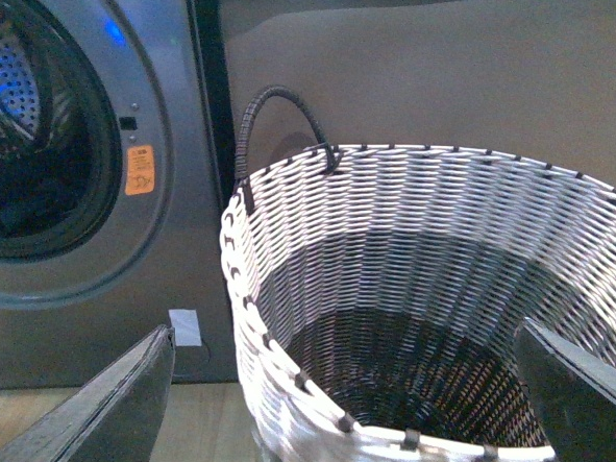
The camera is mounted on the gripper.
the woven basket @ x=436, y=202 depth estimate	47cm
the surface at x=145, y=280–the woven basket @ x=436, y=202 distance	37cm
point-to-point distance the surface at x=144, y=247–the surface at x=396, y=319	34cm
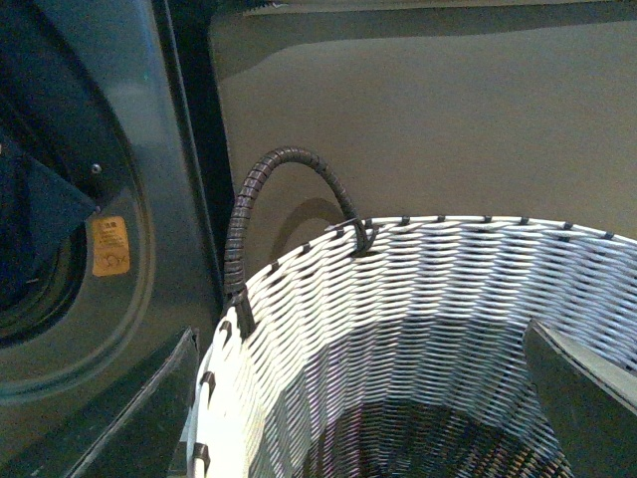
the surface at x=266, y=370 depth estimate	30cm
the surface at x=216, y=428–the woven basket @ x=418, y=280 distance	25cm
point-to-point distance the surface at x=254, y=144–the surface at x=208, y=96	5cm
